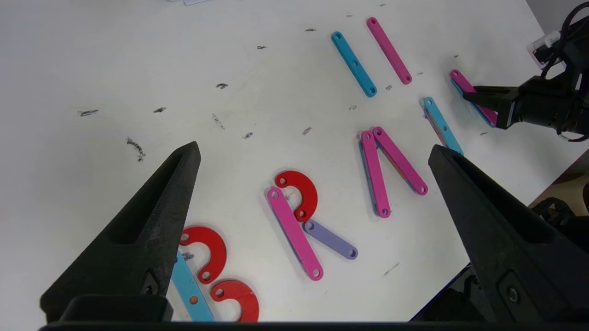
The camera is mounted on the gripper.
Question: Depth of point (205, 201) from the viewer (millimeters)?
Answer: 363 millimeters.

Question: Which is the far one, point (285, 256) or point (70, 259)?
Answer: Point (285, 256).

Question: camera to point (222, 185) distance pls
(Unit: millimeters)
Answer: 374 millimeters.

Question: Can you measure point (222, 185) to point (157, 138) (millimeters)?
Answer: 98 millimeters.

Question: distance from camera to point (439, 218) (millimeters)?
Answer: 471 millimeters.

Question: i need the depth for point (157, 138)
(Unit: millimeters)
Answer: 361 millimeters.

